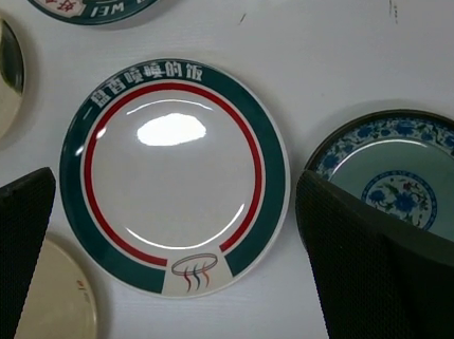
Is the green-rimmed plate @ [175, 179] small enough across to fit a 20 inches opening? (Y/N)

Y

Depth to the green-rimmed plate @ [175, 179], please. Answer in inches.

14.2

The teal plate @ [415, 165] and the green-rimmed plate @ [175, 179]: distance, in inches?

7.5

